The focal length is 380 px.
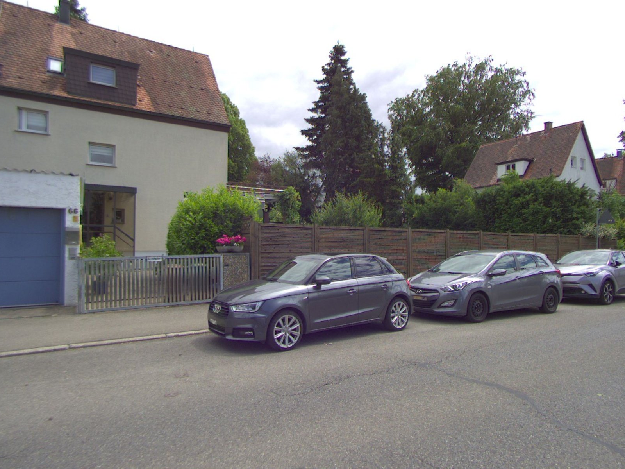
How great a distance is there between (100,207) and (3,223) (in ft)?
24.6

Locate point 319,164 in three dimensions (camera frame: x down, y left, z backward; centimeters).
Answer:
(-624, -62, -3596)

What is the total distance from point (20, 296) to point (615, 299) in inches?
606

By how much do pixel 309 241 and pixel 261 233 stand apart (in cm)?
150

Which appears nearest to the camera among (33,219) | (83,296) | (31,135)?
(83,296)

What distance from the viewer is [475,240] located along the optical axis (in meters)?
15.0

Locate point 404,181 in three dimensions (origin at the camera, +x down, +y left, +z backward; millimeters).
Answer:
(-4246, -7578, -32055)

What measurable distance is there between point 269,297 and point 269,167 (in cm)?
3728

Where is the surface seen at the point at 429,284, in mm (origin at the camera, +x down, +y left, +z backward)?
(1019, -2485, -8191)

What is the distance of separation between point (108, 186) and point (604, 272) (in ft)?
54.8

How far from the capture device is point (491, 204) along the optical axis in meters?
23.2

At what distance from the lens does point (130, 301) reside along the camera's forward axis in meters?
8.53

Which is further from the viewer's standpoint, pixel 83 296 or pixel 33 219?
pixel 33 219

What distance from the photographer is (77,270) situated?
7992 millimetres

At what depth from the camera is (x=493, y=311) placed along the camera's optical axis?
9.02m

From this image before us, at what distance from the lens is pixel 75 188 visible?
8.92 metres

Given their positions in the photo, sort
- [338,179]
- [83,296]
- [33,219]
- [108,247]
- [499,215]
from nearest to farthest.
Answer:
[83,296] < [33,219] < [108,247] < [499,215] < [338,179]

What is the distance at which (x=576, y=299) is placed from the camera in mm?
10959

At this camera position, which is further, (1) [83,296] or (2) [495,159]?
(2) [495,159]

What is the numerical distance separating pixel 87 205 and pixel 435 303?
13.4m

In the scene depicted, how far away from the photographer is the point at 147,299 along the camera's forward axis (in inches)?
349

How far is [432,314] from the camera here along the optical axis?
338 inches
